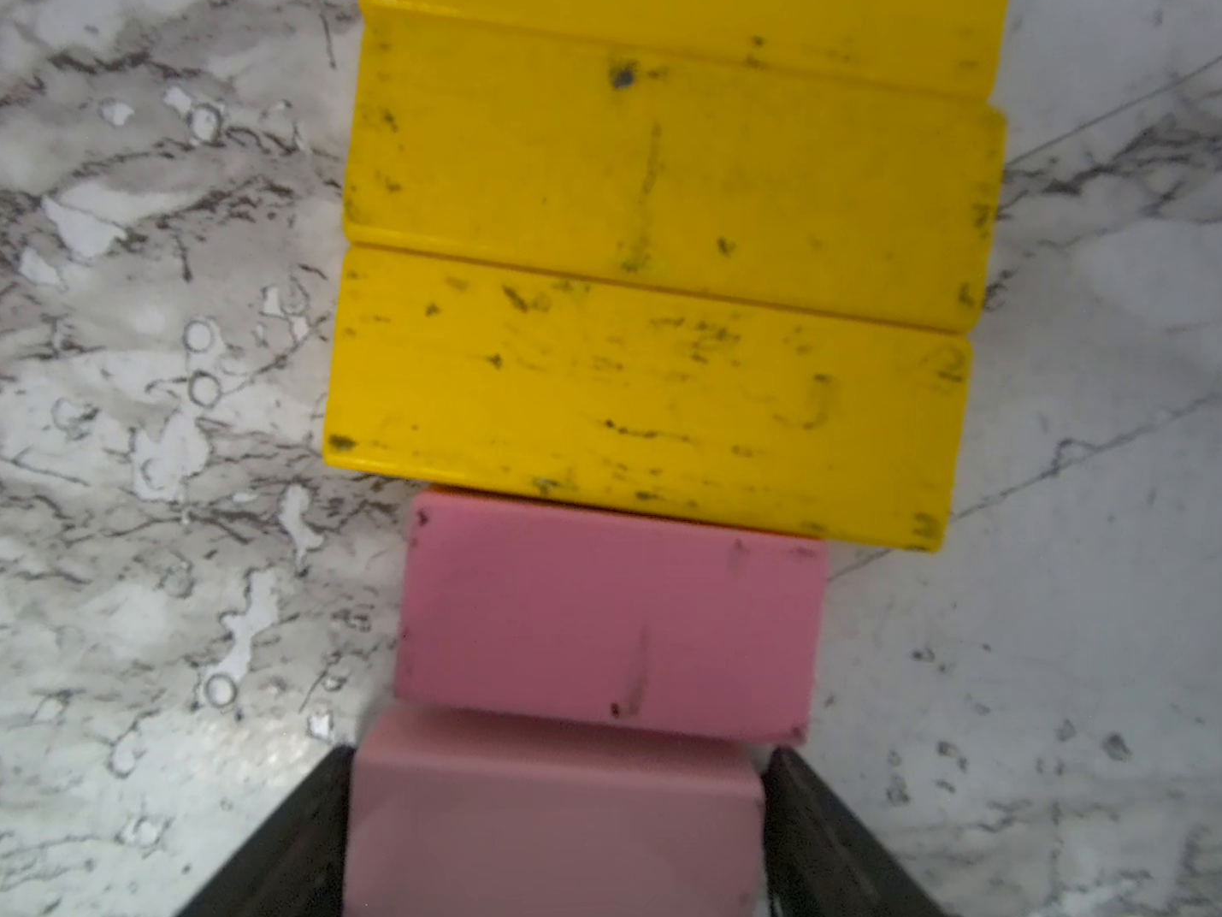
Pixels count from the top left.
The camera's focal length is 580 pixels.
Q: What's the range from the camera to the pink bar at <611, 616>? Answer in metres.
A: 0.082 m.
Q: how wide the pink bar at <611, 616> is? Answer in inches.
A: 1.1 in.
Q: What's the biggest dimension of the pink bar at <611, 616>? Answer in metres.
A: 0.059 m.
